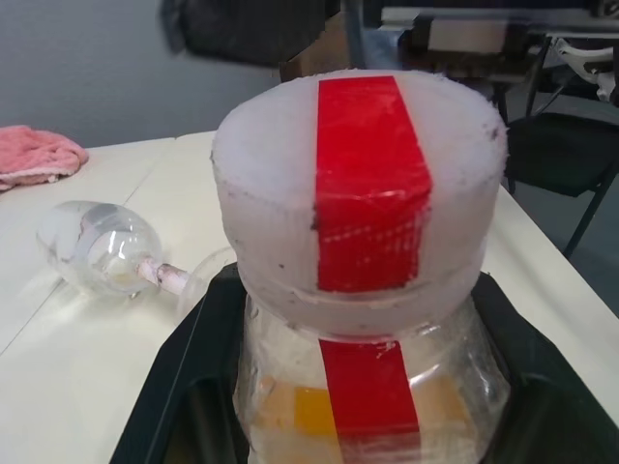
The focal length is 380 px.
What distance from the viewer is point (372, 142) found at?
5.7 centimetres

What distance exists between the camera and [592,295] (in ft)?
0.804

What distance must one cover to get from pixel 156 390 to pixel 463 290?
5.1 cm

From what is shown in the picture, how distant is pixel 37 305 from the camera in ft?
0.999

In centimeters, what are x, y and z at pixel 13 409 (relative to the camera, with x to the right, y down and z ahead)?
(-17.7, 10.4, 22.4)

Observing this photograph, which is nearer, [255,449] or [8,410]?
[255,449]

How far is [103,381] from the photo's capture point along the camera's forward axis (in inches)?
9.12

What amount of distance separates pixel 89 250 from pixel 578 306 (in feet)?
1.085

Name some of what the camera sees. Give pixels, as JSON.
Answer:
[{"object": "cap", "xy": [360, 185]}, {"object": "wine glass", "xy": [111, 253]}]

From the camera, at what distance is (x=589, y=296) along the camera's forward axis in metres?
0.245

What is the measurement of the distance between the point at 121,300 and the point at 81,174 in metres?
0.362

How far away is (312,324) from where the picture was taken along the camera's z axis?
61 millimetres

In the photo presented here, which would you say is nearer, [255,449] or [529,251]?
[255,449]

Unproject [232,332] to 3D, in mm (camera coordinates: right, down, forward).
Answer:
(-14, 17, 66)

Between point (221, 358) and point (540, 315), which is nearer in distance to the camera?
point (221, 358)

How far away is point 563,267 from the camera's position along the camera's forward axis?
271 mm

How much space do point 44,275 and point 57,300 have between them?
0.051m

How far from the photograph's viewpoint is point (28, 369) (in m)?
0.249
